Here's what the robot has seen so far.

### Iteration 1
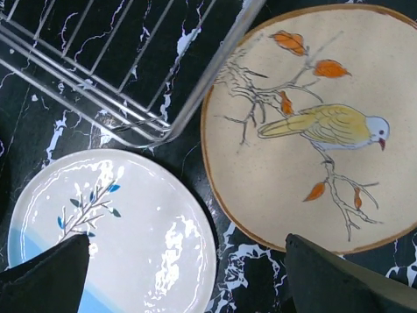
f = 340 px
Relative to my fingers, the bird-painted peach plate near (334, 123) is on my right.

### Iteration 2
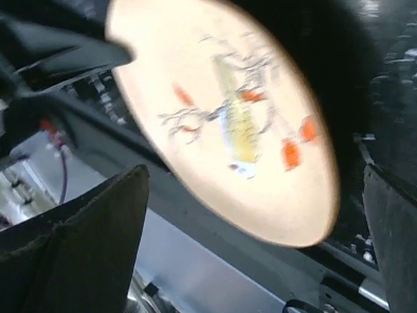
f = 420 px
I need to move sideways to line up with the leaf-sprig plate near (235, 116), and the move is 13mm left.

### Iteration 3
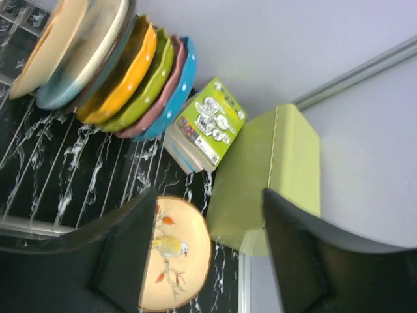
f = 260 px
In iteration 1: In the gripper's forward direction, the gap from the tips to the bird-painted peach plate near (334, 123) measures 147mm.
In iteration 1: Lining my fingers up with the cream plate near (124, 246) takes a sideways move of 59mm left.
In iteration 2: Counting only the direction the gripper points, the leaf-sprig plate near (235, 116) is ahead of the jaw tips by 92mm.
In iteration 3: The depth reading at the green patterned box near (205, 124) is 543mm.
